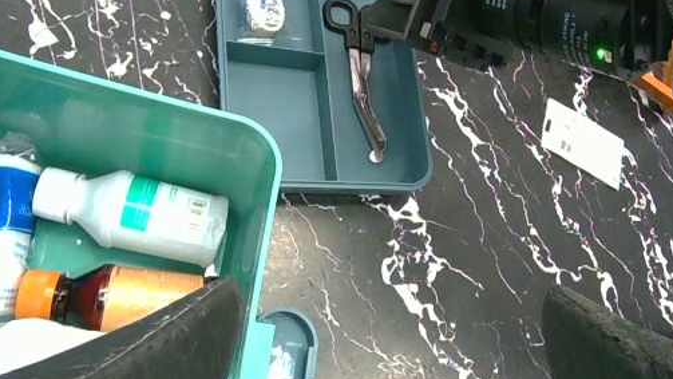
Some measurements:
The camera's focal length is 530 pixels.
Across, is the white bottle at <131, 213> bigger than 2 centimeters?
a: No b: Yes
b
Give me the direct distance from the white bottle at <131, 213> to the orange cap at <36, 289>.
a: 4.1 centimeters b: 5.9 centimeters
b
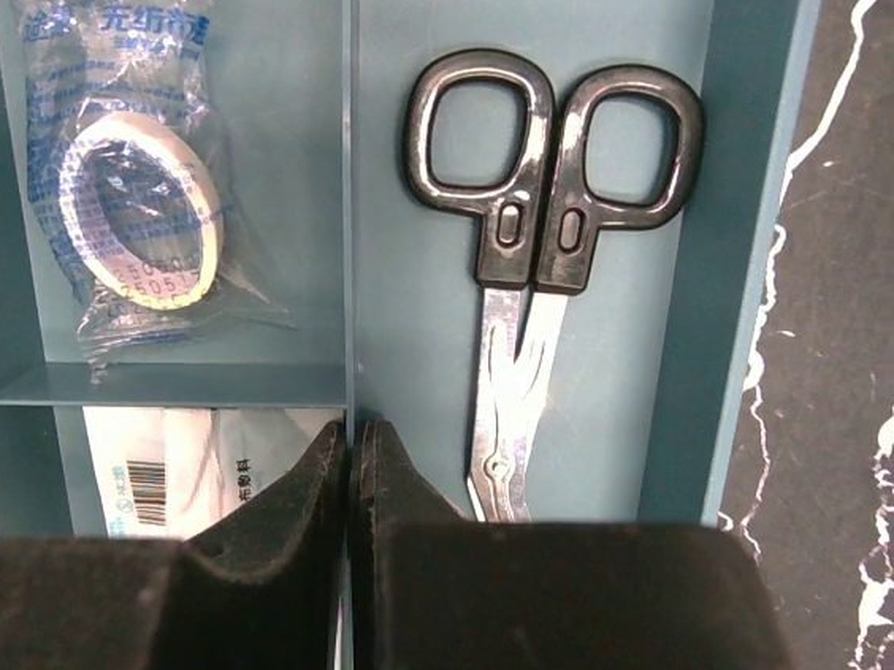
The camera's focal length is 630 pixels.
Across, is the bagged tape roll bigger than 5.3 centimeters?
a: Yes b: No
b
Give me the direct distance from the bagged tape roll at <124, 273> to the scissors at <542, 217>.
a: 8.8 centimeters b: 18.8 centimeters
a
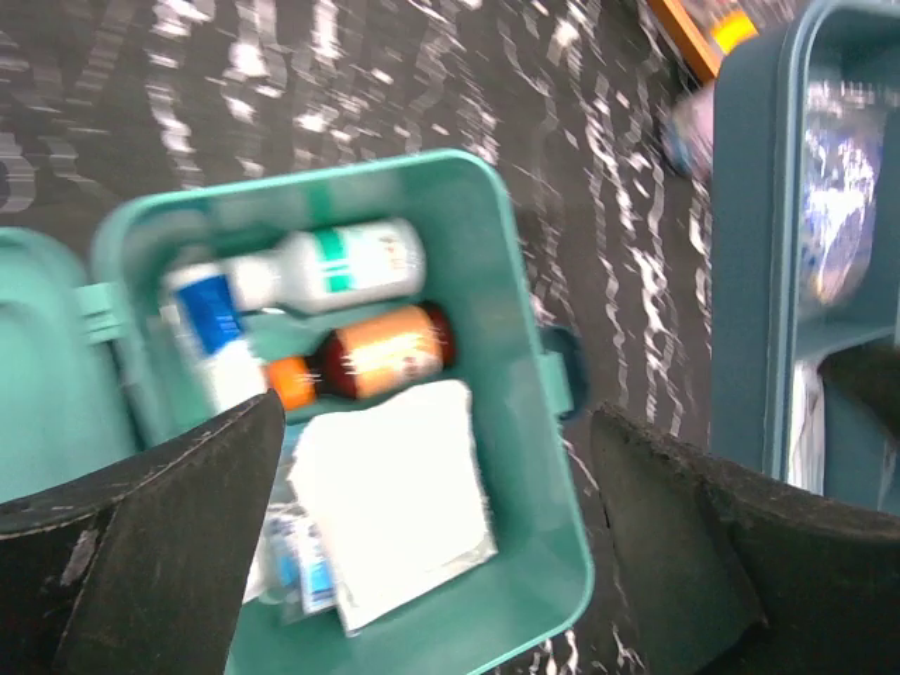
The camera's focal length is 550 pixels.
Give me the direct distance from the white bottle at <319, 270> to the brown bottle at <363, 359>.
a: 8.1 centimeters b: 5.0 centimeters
b
